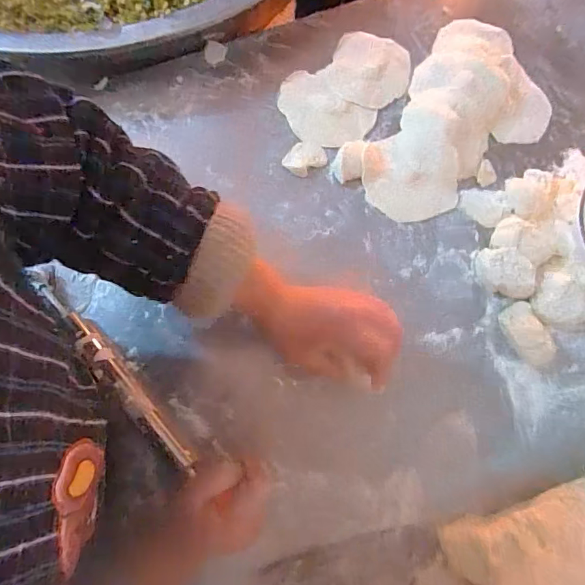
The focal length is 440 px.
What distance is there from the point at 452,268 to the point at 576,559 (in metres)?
0.286

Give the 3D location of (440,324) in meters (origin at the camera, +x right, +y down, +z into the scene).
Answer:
(0.162, 0.035, 0.484)

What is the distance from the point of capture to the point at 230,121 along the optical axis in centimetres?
53.3

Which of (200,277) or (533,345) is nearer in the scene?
(200,277)

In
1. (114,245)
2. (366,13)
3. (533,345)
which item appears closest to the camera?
(114,245)

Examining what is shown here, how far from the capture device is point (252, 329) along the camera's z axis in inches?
18.79

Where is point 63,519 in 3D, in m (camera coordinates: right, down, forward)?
(-0.115, 0.114, 0.220)

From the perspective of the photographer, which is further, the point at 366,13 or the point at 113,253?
the point at 366,13

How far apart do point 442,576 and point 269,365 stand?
0.844 ft

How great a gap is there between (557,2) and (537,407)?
54.6 centimetres

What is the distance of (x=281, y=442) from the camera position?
1.478 ft

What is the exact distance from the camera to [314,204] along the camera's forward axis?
1.676 feet

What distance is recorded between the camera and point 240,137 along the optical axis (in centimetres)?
52.7

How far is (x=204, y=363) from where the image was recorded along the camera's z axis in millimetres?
469

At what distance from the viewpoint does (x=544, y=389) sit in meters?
0.468

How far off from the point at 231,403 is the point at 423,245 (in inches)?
10.85

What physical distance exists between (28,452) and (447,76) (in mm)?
565

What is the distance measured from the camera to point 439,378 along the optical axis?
47.1cm

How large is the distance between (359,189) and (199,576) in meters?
0.429

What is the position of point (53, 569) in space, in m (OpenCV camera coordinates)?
(-0.114, 0.131, 0.209)

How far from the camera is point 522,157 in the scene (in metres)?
0.534

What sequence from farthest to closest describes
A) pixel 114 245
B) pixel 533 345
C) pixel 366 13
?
1. pixel 366 13
2. pixel 533 345
3. pixel 114 245

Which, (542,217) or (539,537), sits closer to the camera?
(539,537)
